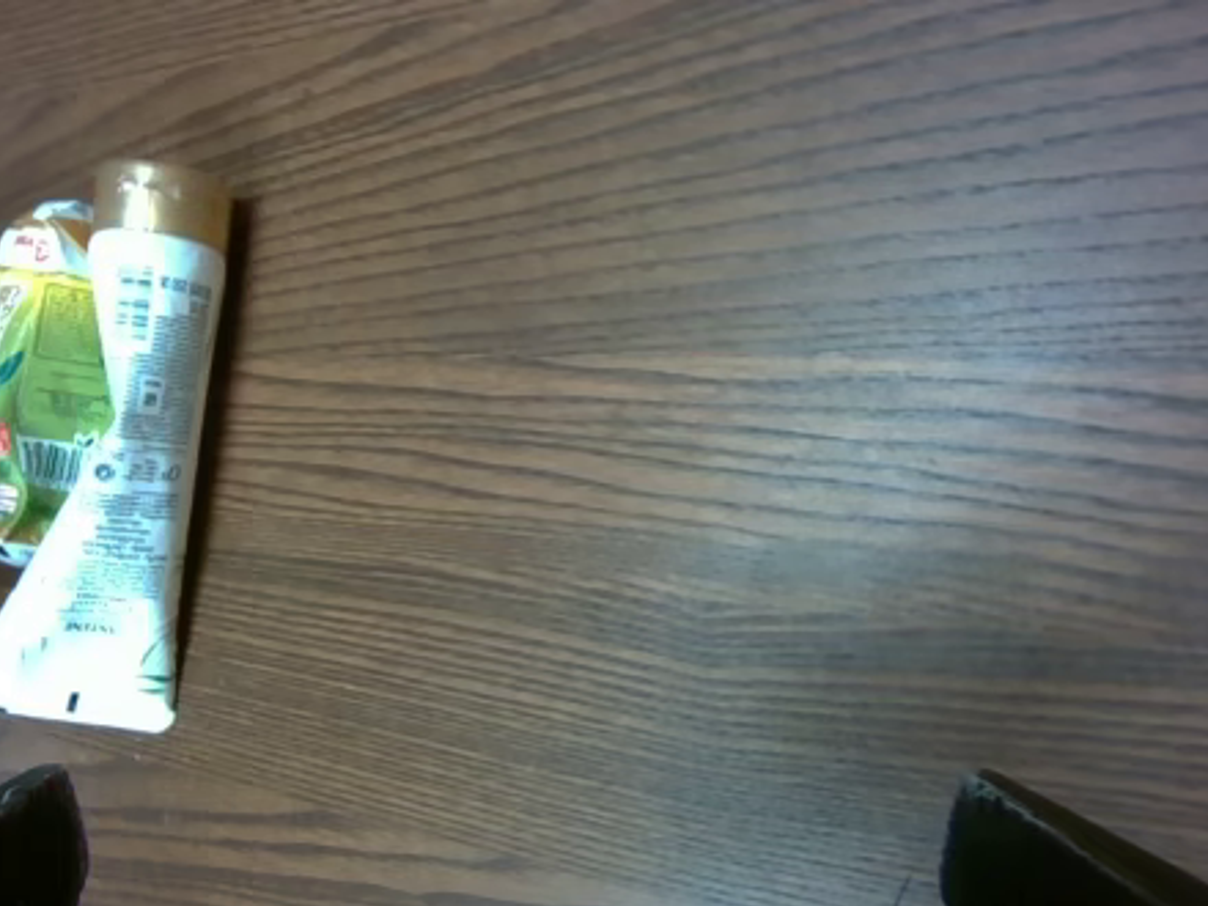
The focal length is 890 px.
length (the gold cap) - 5 cm
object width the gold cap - 2 cm
